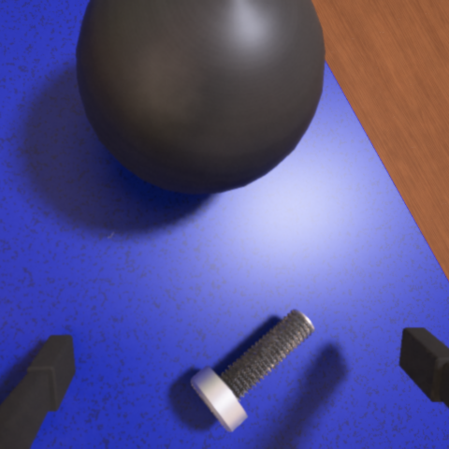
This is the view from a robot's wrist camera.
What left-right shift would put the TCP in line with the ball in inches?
left: 0.5 in
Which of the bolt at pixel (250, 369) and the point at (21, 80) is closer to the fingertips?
the bolt at pixel (250, 369)
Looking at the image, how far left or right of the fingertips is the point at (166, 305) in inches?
left: 0.9 in
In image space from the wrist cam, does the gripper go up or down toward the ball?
up
